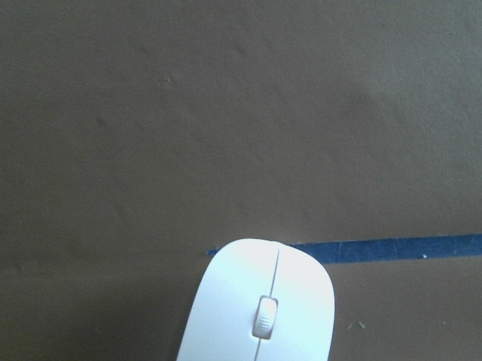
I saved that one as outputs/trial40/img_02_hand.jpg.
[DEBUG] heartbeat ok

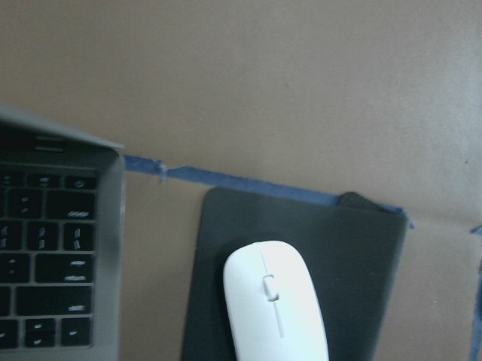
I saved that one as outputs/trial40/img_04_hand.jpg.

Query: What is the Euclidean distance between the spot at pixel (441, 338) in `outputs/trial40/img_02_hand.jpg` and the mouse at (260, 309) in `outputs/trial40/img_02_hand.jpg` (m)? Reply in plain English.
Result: Around 0.093 metres, point to point.
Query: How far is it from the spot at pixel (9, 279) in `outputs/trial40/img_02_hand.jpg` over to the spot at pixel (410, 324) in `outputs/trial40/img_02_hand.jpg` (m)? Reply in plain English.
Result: Roughly 0.181 metres in a straight line.
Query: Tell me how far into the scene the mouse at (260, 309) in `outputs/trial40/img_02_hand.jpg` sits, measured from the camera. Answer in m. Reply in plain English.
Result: It's roughly 0.131 metres from the lens.
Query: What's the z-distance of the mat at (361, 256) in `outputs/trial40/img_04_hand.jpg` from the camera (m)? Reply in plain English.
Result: 0.248 metres, roughly.
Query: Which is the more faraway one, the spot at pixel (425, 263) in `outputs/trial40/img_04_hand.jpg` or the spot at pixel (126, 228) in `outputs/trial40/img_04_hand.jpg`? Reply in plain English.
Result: The spot at pixel (425, 263) in `outputs/trial40/img_04_hand.jpg` is farther.
